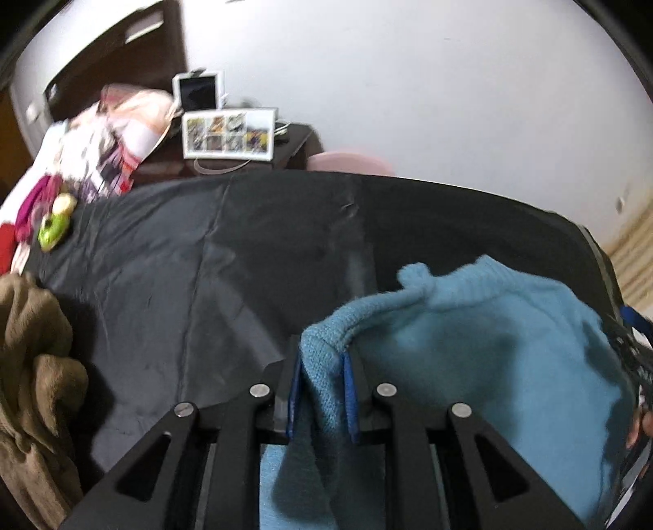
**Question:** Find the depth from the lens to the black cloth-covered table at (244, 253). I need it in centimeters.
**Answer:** 19.5 cm or so.

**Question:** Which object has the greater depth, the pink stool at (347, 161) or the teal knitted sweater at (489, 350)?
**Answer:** the pink stool

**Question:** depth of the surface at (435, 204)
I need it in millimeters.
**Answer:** Somewhere near 250 mm.

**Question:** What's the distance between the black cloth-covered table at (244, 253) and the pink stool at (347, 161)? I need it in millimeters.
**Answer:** Best guess: 628 mm.

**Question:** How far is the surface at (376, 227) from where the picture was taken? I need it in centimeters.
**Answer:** Depth: 22.2 cm.

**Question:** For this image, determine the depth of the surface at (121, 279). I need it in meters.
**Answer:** Estimated at 0.169 m.

